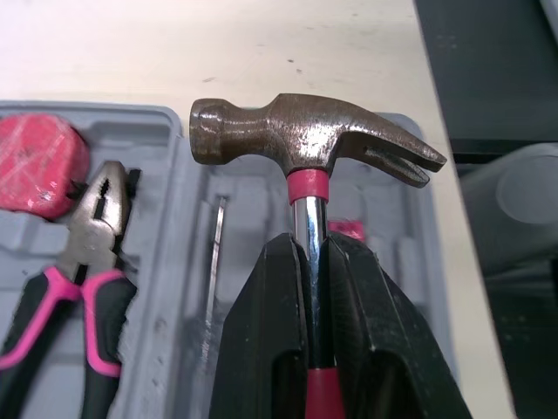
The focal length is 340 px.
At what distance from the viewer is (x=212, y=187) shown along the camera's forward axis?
174 mm

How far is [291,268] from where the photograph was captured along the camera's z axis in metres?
0.077

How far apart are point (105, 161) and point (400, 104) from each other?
0.179 meters

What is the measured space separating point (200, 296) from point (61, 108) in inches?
5.39

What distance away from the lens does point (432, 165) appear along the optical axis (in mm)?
100

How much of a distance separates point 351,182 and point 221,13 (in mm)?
172

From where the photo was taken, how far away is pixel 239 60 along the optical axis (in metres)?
0.236

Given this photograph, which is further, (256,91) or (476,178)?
(476,178)

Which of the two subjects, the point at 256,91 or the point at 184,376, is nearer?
the point at 184,376

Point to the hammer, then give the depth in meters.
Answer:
(315, 131), 0.102 meters

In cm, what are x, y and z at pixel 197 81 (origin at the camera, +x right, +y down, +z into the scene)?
(-5.6, -8.6, 22.8)

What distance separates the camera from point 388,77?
22.9cm

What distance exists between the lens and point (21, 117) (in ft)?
0.614

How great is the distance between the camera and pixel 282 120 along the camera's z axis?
0.339 feet

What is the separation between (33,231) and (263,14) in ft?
0.691

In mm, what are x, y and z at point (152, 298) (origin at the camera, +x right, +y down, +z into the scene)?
(-56, 38, 149)

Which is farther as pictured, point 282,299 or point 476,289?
point 476,289

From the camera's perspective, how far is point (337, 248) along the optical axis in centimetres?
8.5
